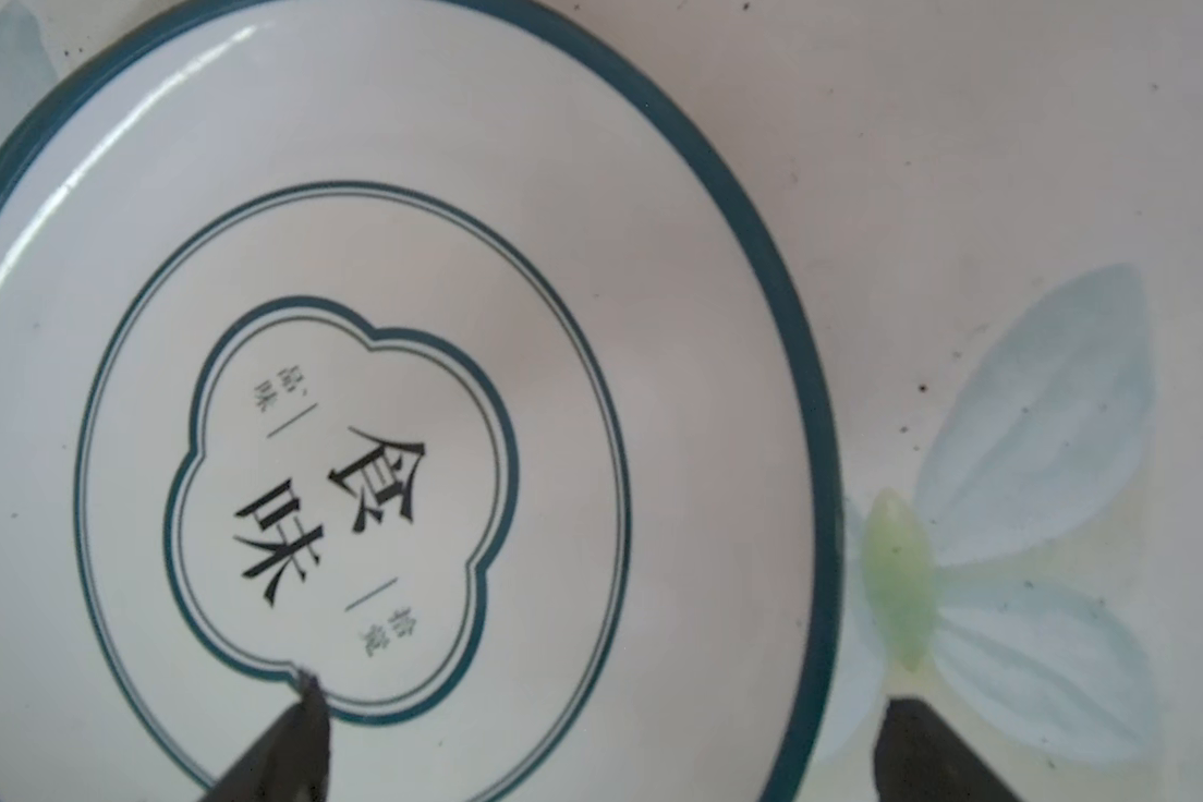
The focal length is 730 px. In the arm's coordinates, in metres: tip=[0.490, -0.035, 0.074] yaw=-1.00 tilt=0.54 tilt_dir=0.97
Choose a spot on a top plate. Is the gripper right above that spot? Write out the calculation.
Top plate: at (369, 369)
Where the gripper would land: (657, 600)
Gap right in the picture ≈ -0.061 m
Gap up in the picture ≈ 0.043 m
Picture right, in the arm's axes = (cos(yaw), sin(yaw)) = (cos(-1.00), sin(-1.00)) = (0.540, -0.841)
Picture up, in the arm's axes = (-sin(yaw), cos(yaw)) = (0.841, 0.540)
Move = gap right × picture right + gap up × picture up = -0.061 × (0.540, -0.841) + 0.043 × (0.841, 0.540) = (0.003, 0.075) m
Target = tip + move = (0.490, -0.035) + (0.003, 0.075) = (0.493, 0.040) m
Length of the move = √(0.003² + 0.075²) = 0.075 m
Lined up (within 0.02 m)? 0.075 ≥ 0.02, so no
